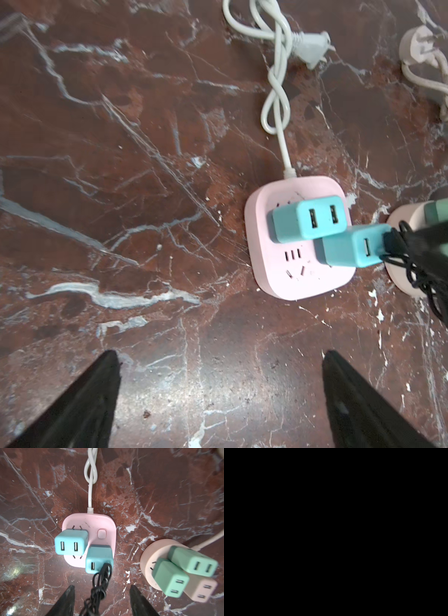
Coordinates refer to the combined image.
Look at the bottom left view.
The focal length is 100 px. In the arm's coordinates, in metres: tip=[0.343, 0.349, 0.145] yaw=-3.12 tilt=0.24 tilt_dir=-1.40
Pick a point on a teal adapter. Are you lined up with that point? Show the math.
Teal adapter: pixel (97, 556)
Where the gripper would land: (101, 571)
Offset right in the image: about -0.005 m
Offset up in the image: about 0.009 m
Image right, in the arm's axes = (cos(yaw), sin(yaw)) = (cos(-3.12), sin(-3.12)) = (-1.000, -0.022)
Image up, in the arm's axes = (-sin(yaw), cos(yaw)) = (0.022, -1.000)
Move = offset right * image right + offset up * image up = -0.005 * (-1.000, -0.022) + 0.009 * (0.022, -1.000) = (0.005, -0.009) m
Target = tip + move = (0.343, 0.349) + (0.005, -0.009) = (0.348, 0.340) m
Distance to move = sqrt(0.005^2 + (-0.009)^2) = 0.010 m
Lined up (within 0.02 m)? 0.010 < 0.02, so yes
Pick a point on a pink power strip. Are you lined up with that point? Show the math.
Pink power strip: pixel (108, 523)
Where the gripper would land: (101, 571)
Offset right in the image: about 0.012 m
Offset up in the image: about 0.049 m
Image right, in the arm's axes = (cos(yaw), sin(yaw)) = (cos(-3.12), sin(-3.12)) = (-1.000, -0.022)
Image up, in the arm's axes = (-sin(yaw), cos(yaw)) = (0.022, -1.000)
Move = offset right * image right + offset up * image up = 0.012 * (-1.000, -0.022) + 0.049 * (0.022, -1.000) = (-0.011, -0.049) m
Target = tip + move = (0.343, 0.349) + (-0.011, -0.049) = (0.332, 0.300) m
Distance to move = sqrt((-0.011)^2 + (-0.049)^2) = 0.050 m
Lined up (within 0.02 m)? 0.050 >= 0.02, so no
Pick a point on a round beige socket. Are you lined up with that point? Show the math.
Round beige socket: pixel (150, 554)
Where the gripper would land: (101, 571)
Offset right in the image: about 0.095 m
Offset up in the image: about -0.009 m (measured parallel to the ground, though from here the point appears above the landing spot)
Image right, in the arm's axes = (cos(yaw), sin(yaw)) = (cos(-3.12), sin(-3.12)) = (-1.000, -0.022)
Image up, in the arm's axes = (-sin(yaw), cos(yaw)) = (0.022, -1.000)
Move = offset right * image right + offset up * image up = 0.095 * (-1.000, -0.022) + (-0.009) * (0.022, -1.000) = (-0.095, 0.007) m
Target = tip + move = (0.343, 0.349) + (-0.095, 0.007) = (0.248, 0.356) m
Distance to move = sqrt((-0.095)^2 + 0.007^2) = 0.095 m
Lined up (within 0.02 m)? 0.095 >= 0.02, so no
